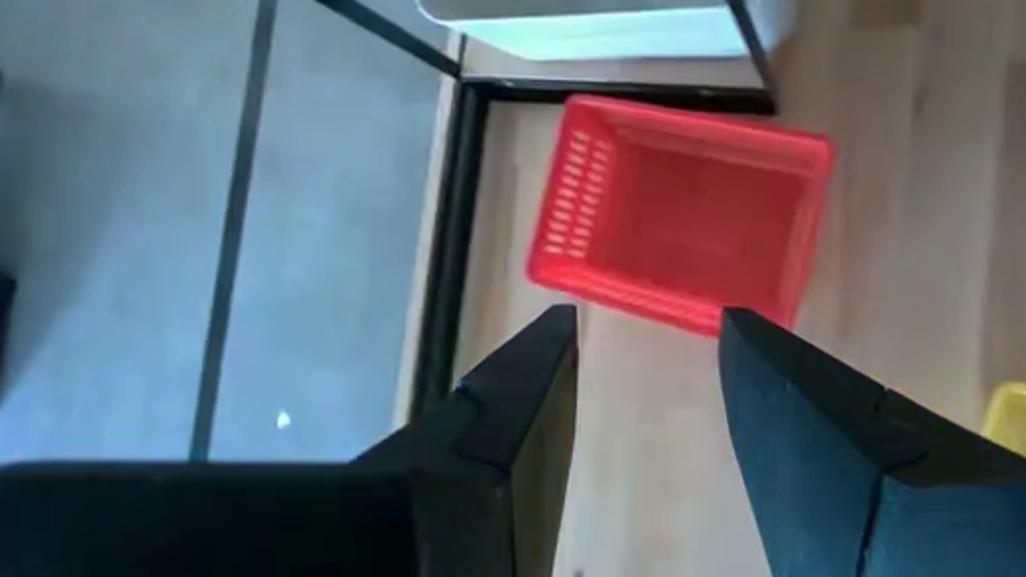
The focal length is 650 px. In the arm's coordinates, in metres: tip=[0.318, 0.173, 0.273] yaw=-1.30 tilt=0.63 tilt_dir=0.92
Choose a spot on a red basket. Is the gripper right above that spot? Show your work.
Red basket: pixel (681, 234)
Spot straight below the gripper: (823, 321)
Offset right in the image ≈ -0.081 m
Offset up in the image ≈ 0.054 m
Image right, in the arm's axes = (cos(yaw), sin(yaw)) = (cos(-1.30), sin(-1.30)) = (0.267, -0.964)
Image up, in the arm's axes = (-sin(yaw), cos(yaw)) = (0.964, 0.267)
Move = offset right * image right + offset up * image up = -0.081 * (0.267, -0.964) + 0.054 * (0.964, 0.267) = (0.030, 0.093) m
Goal = tip + move = (0.318, 0.173) + (0.030, 0.093) = (0.348, 0.266) m
Length of the move = sqrt(0.030^2 + 0.093^2) = 0.098 m
Lined up (within 0.02 m)? 0.098 >= 0.02, so no
